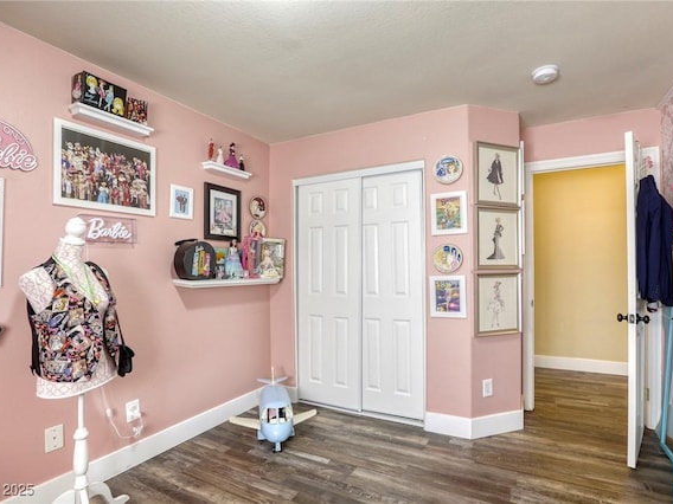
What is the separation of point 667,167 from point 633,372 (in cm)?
154

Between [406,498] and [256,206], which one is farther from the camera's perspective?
[256,206]

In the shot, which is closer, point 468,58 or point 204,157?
point 468,58

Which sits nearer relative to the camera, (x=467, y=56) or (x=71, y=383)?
(x=71, y=383)

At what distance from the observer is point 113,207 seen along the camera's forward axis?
2216 millimetres

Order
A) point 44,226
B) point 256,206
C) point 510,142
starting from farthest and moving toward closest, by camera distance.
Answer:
point 256,206, point 510,142, point 44,226

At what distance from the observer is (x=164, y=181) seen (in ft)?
8.34

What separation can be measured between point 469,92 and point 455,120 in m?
0.25

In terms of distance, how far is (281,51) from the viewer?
1.97 m

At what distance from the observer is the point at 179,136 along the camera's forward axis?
8.69 ft

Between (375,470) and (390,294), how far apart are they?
49.9 inches

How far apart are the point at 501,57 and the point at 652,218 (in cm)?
137

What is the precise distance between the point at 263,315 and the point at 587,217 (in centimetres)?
384

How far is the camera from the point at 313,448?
2481 millimetres

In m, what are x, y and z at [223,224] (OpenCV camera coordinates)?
(-0.92, -0.23, 2.97)

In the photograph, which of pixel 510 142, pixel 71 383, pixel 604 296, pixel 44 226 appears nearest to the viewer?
pixel 71 383

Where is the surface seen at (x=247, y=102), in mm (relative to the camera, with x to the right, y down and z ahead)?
(-643, -1083, 2613)

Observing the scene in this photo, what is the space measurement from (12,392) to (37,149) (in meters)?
1.22

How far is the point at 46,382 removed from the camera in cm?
159

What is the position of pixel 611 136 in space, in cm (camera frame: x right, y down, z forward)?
(217, -91, 277)

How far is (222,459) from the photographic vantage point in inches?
93.9

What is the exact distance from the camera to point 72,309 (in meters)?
1.63

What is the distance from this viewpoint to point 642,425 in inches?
96.1
